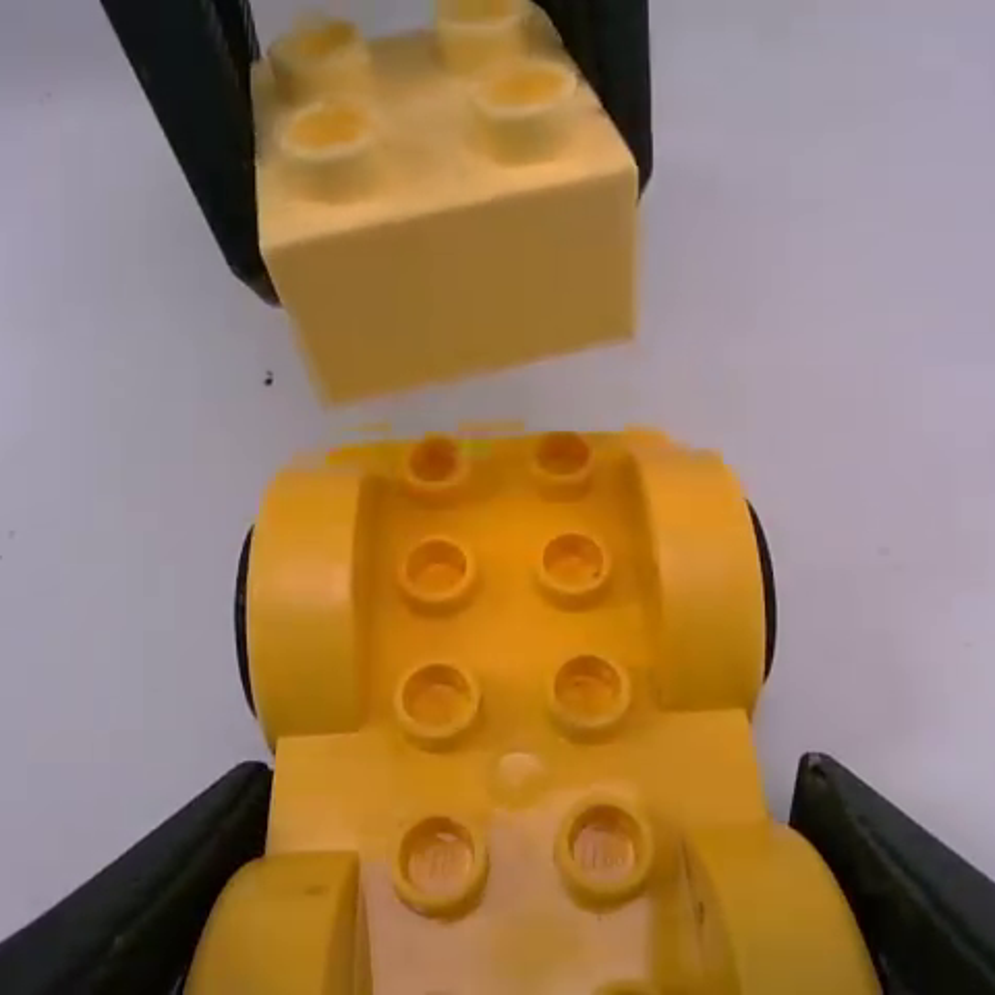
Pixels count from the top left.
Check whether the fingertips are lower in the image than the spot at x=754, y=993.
No.
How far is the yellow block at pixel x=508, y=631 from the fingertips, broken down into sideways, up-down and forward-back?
The yellow block at pixel x=508, y=631 is 0.3 centimeters left, 2.1 centimeters up and 0.6 centimeters forward.
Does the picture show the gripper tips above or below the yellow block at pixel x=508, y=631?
In the picture, the gripper tips are below the yellow block at pixel x=508, y=631.
